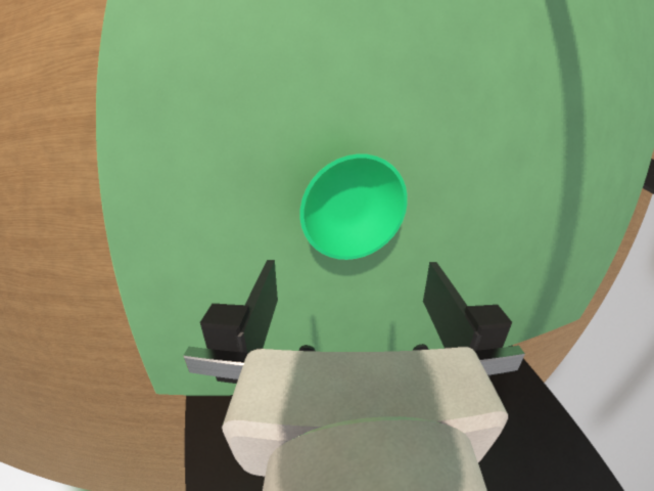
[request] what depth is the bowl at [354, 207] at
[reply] ~24.2 cm
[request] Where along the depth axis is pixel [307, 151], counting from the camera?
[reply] ~21.3 cm
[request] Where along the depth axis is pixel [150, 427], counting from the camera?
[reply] ~152.1 cm
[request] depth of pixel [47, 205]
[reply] ~75.1 cm
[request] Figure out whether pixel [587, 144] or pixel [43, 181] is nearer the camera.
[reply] pixel [587, 144]
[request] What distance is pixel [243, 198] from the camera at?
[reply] ~21.8 cm
